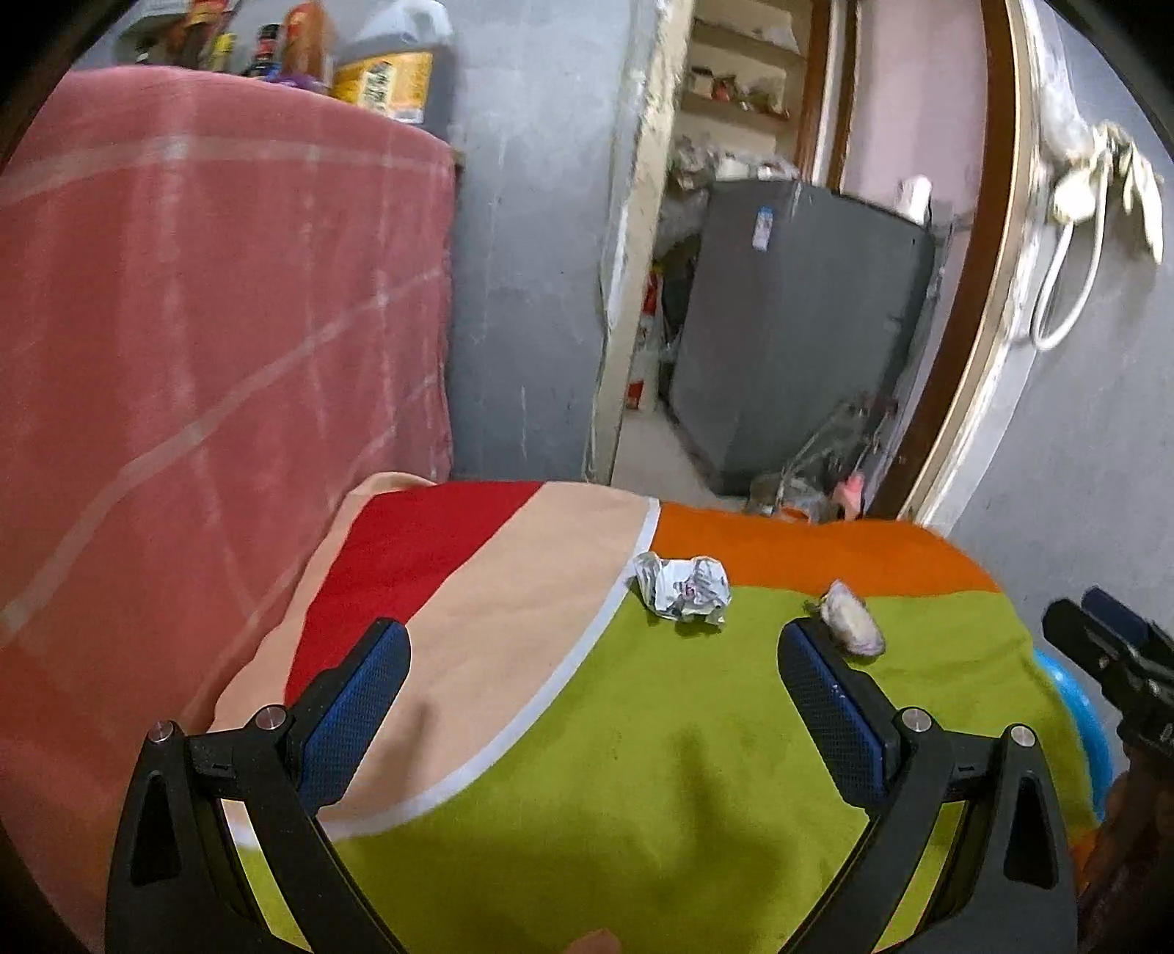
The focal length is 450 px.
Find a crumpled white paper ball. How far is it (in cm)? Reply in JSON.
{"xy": [684, 588], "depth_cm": 20.2}
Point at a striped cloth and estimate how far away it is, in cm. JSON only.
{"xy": [623, 733], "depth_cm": 16.2}
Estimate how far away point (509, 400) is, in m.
0.614
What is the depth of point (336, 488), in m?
0.259
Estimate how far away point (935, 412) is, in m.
0.725
